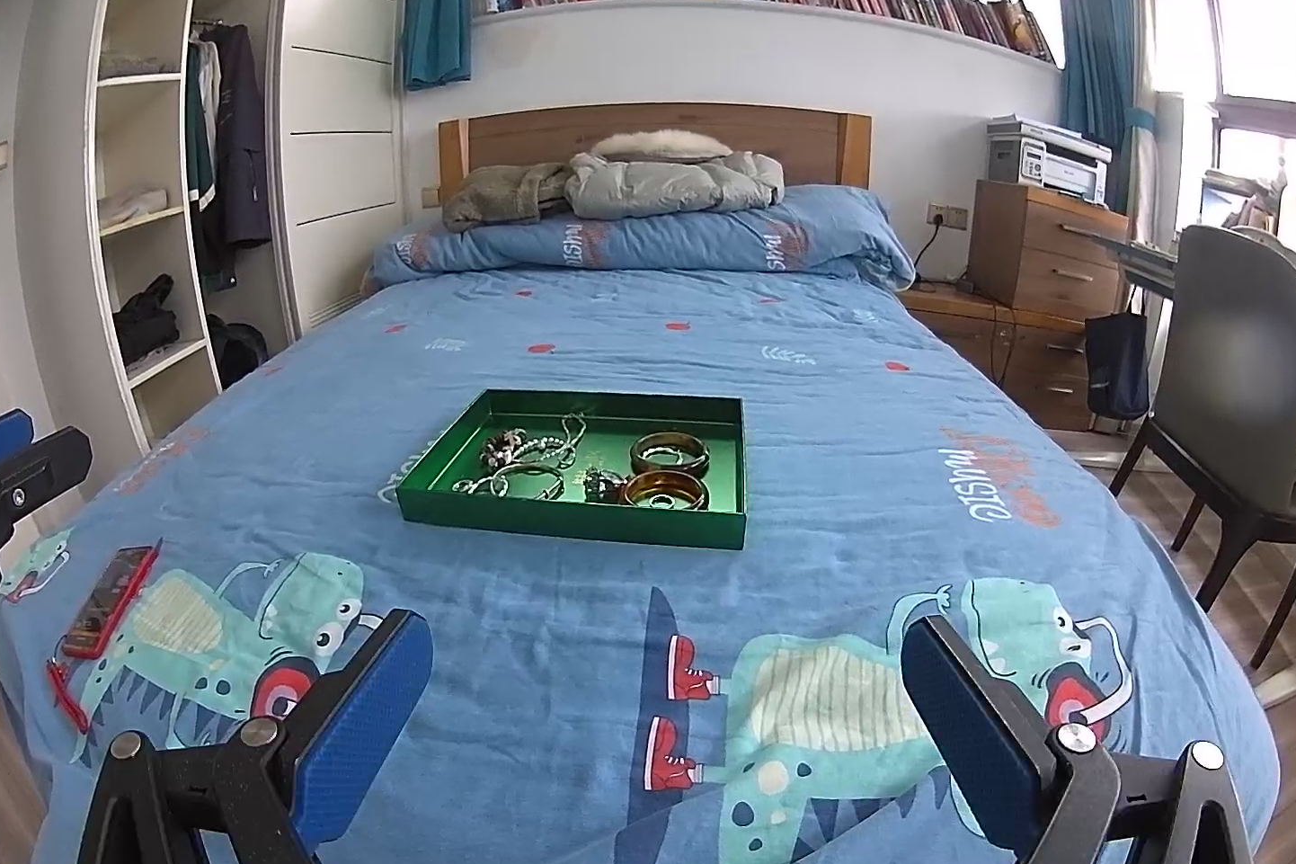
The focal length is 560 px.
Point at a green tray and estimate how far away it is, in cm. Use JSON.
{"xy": [566, 524], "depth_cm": 43.4}
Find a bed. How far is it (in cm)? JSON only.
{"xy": [566, 344], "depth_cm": 87.1}
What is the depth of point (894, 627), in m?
0.35
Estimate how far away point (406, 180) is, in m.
1.86
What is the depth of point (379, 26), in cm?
141.5
